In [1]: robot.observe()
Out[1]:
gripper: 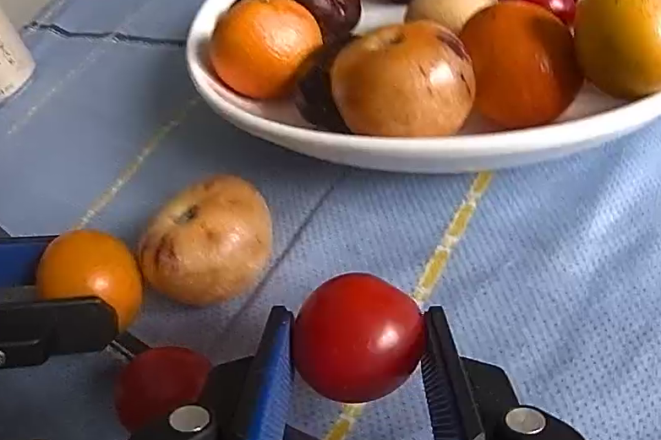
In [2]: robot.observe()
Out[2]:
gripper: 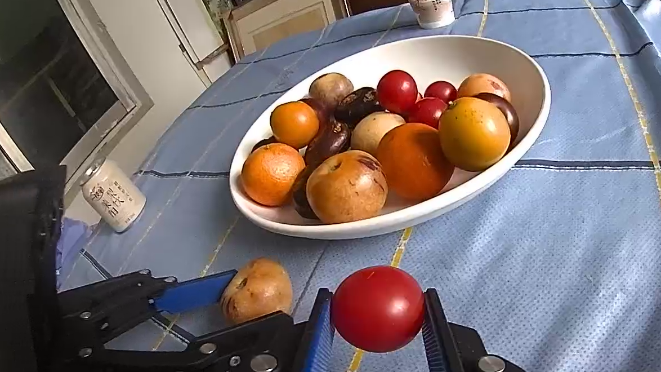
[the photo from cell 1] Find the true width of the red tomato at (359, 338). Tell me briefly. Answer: My estimate is 2.9 centimetres.
